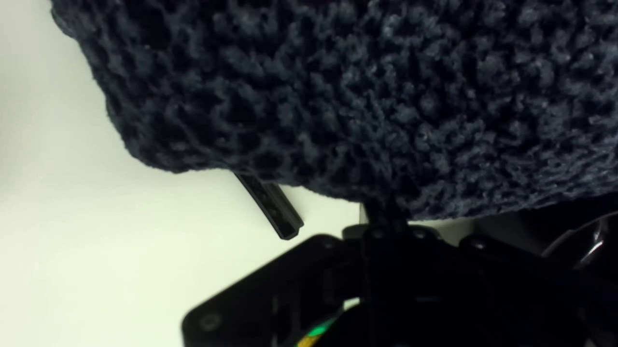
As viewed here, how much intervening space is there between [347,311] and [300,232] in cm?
17.7

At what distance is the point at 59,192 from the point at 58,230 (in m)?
0.030

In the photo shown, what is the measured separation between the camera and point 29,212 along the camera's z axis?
25.5 cm

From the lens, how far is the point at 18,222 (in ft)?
0.840

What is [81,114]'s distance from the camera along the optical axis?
239 mm

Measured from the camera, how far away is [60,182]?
0.821ft

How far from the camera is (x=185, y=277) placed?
0.910 feet

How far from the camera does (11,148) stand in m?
0.241

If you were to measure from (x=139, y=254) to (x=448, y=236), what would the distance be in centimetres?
24.0

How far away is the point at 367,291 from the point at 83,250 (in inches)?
10.06

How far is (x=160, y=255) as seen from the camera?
271 millimetres

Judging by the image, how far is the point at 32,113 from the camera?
23.7cm

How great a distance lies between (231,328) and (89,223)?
0.226 meters

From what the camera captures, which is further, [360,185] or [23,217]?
[23,217]

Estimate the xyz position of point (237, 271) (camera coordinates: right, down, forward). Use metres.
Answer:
(-0.057, 0.076, 0.278)

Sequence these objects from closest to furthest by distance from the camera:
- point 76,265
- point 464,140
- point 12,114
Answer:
point 464,140 < point 12,114 < point 76,265

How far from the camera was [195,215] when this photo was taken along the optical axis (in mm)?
263

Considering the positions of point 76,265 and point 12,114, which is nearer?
point 12,114

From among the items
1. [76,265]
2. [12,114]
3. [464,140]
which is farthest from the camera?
[76,265]

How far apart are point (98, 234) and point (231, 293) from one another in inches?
8.48

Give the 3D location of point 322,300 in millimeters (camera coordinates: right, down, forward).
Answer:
(4, 44, 124)

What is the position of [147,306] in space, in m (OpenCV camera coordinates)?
(-0.130, 0.106, 0.283)

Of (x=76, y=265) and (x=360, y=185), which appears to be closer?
(x=360, y=185)
